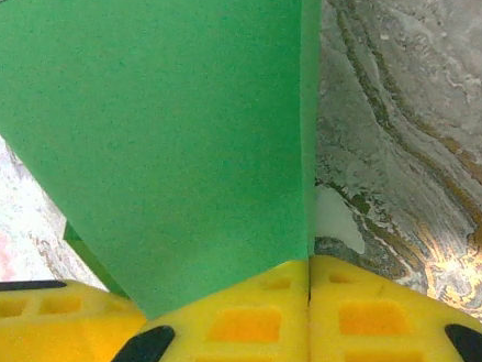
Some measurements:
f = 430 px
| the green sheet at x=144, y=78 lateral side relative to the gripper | left |
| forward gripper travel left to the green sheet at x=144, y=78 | 1.7 centimeters |
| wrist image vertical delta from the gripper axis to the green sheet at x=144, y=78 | up: 4.0 centimeters |
